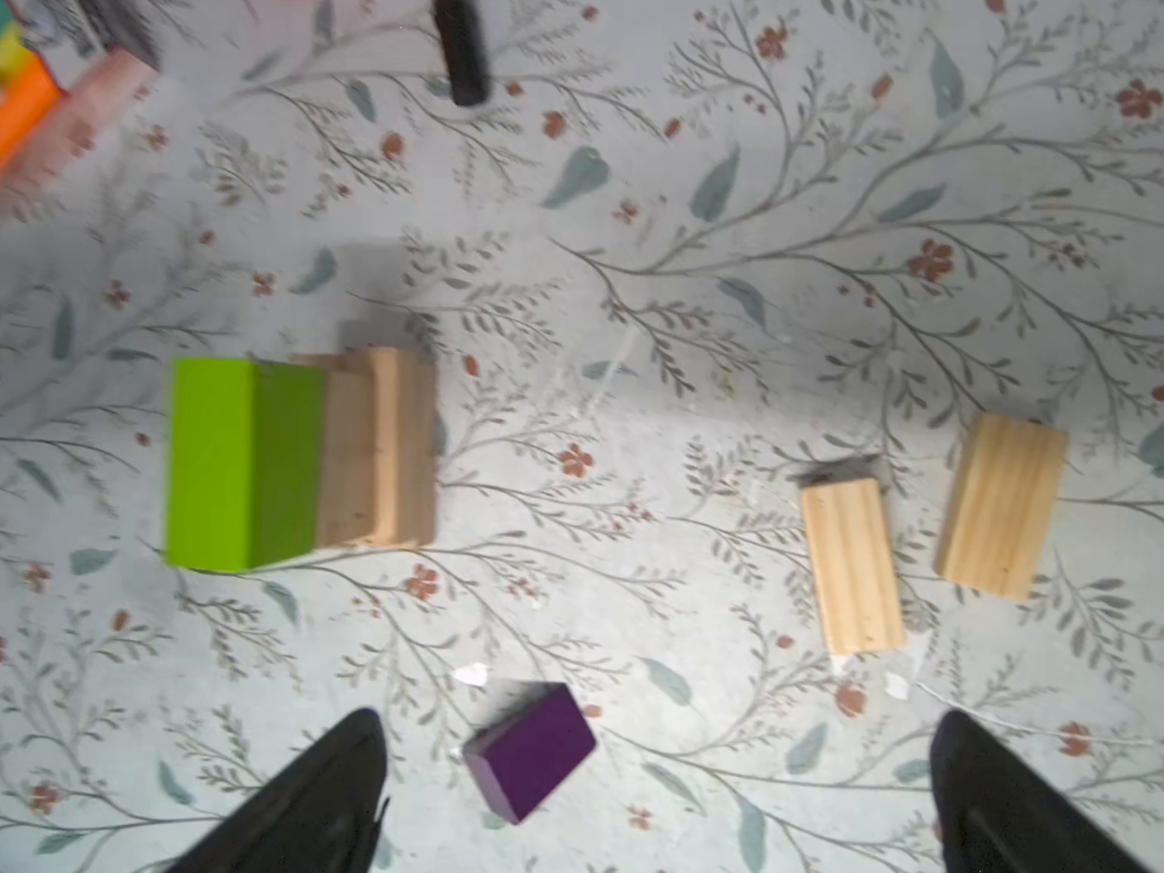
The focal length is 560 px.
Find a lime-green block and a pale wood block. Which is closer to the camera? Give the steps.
Lime-green block: at (245, 409), depth ≈ 16.5 cm
Pale wood block: at (846, 520), depth ≈ 21.0 cm
Comparison: 16.5 < 21.0
Closer: lime-green block
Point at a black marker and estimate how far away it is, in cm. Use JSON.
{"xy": [454, 13], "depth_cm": 23.8}
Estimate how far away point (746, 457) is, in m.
0.230
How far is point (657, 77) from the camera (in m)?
0.237
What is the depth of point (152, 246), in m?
0.277
